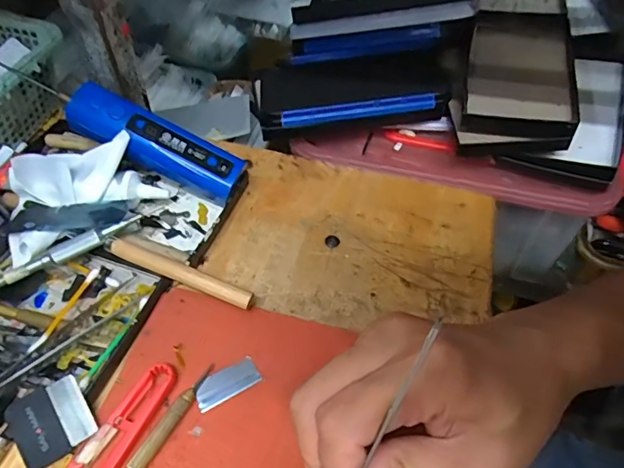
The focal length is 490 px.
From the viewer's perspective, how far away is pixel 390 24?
17.83 inches

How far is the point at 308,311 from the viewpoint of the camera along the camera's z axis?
1.070 ft

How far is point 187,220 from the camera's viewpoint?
36.6 cm

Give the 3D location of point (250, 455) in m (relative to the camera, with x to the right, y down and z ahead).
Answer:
(-0.033, 0.120, 0.266)

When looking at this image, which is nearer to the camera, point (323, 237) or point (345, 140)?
point (323, 237)

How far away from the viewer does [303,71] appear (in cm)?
48.5

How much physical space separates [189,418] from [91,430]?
0.052m

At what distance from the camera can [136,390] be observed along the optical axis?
279mm

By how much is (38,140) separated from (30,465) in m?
0.252

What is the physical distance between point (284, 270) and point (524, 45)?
347mm

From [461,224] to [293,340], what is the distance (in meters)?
0.161

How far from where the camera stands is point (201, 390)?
0.940ft

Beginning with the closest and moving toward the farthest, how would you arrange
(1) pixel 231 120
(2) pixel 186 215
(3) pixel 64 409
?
(3) pixel 64 409 → (2) pixel 186 215 → (1) pixel 231 120

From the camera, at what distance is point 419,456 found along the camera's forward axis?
199 millimetres

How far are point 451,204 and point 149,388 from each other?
0.254 m

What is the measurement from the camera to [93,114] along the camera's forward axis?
34.5 centimetres

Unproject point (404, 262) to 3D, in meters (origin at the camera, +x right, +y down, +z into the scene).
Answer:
(0.067, 0.021, 0.352)

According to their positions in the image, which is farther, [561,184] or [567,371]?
[561,184]

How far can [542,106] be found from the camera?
1.432ft

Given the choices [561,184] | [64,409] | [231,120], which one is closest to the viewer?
[64,409]

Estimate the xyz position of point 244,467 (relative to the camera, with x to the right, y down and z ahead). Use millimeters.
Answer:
(-36, 125, 262)

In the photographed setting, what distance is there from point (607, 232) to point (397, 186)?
316 millimetres

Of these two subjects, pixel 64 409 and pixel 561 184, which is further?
pixel 561 184
